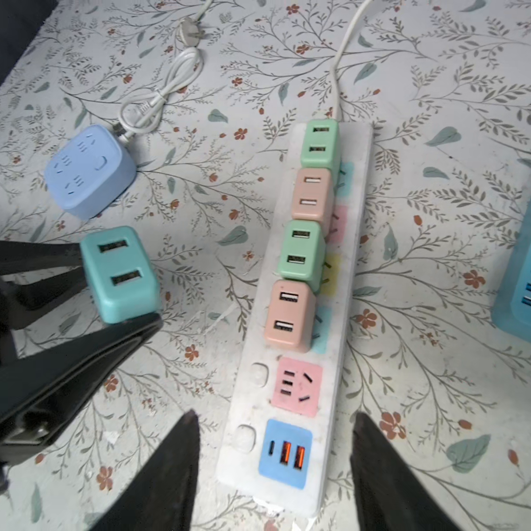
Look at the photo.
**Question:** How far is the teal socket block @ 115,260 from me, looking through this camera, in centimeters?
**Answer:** Its depth is about 14.2 centimeters.

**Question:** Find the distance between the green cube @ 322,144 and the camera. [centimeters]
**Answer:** About 22.9 centimeters.

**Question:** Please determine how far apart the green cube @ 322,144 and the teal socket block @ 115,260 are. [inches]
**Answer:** roughly 6.5 inches

